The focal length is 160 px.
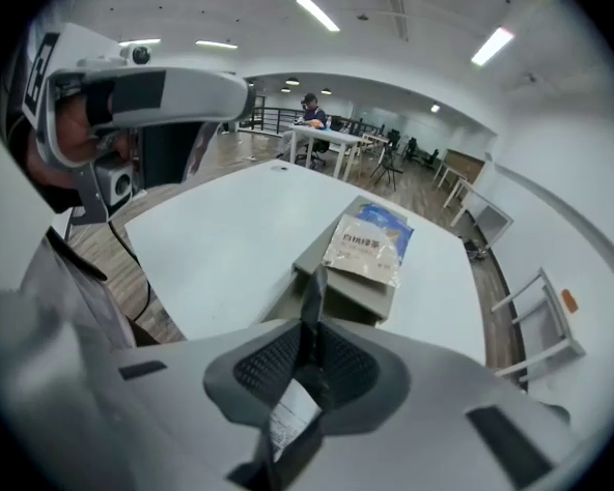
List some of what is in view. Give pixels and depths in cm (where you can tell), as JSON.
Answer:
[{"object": "thin dark packet", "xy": [314, 296]}, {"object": "blue packet", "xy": [391, 219], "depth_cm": 24.3}, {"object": "tan packet", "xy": [368, 250], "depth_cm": 17.7}]

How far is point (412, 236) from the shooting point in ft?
1.187

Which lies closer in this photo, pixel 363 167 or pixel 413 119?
pixel 363 167

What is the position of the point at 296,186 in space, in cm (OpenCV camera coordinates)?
(-3.3, -17.5, 45.1)

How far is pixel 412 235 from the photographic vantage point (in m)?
0.365

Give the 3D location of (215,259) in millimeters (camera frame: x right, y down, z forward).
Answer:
(-150, 23, 237)

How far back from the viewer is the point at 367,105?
13.401 feet

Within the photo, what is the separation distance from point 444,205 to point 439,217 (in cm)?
78.8

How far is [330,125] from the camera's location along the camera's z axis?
2083 millimetres

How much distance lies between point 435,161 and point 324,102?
15.951 ft

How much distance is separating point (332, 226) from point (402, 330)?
7.41 inches

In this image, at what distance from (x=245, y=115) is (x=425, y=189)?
458.0cm

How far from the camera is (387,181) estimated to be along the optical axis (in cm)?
291.6

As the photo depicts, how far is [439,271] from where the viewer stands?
286 millimetres

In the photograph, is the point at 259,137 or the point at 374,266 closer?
the point at 374,266

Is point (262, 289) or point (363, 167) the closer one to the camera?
point (262, 289)

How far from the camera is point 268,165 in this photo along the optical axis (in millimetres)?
550

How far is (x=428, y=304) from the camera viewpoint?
0.748 feet
